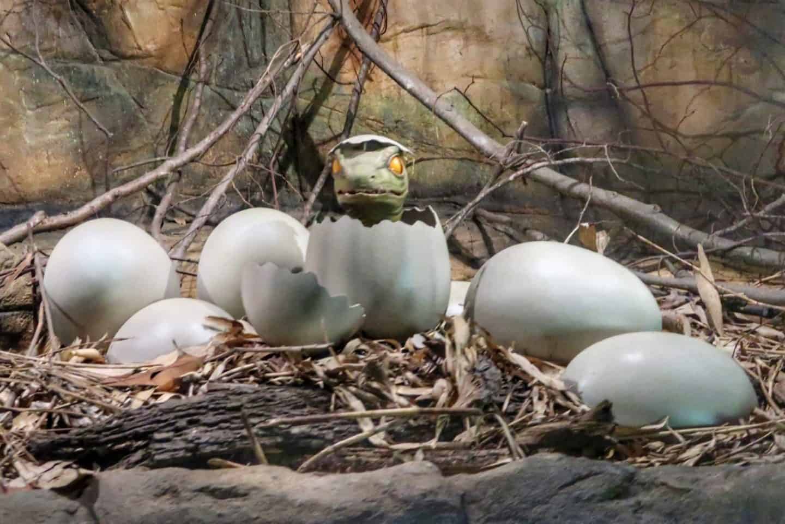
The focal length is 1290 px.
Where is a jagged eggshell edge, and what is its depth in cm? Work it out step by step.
Location: (296, 308)
Opposite edges: (242, 287), (357, 328)
Size in pixels = √((357 − 242)² + (328 − 287)²) = 122 px
Actual size ≈ 10.4 cm
Distance = focal length × actual size ÷ size in pixels = 1290 × 10.4 ÷ 122 = 110.0 cm
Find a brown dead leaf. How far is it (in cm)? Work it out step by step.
Location: (162, 374)
Opposite edges: (104, 385), (203, 362)
Size in pixels = √((203 − 104)² + (385 − 362)²) = 102 px
Actual size ≈ 8.7 cm
Distance = focal length × actual size ÷ size in pixels = 1290 × 8.7 ÷ 102 = 110.0 cm
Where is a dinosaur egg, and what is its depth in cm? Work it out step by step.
Location: (557, 299)
Opposite edges: (468, 293), (658, 307)
Size in pixels = √((658 − 468)² + (307 − 293)²) = 191 px
Actual size ≈ 17.0 cm
Distance = focal length × actual size ÷ size in pixels = 1290 × 17.0 ÷ 191 = 114.8 cm
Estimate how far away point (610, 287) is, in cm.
115.9
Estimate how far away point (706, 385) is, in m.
1.056
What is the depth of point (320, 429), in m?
0.977
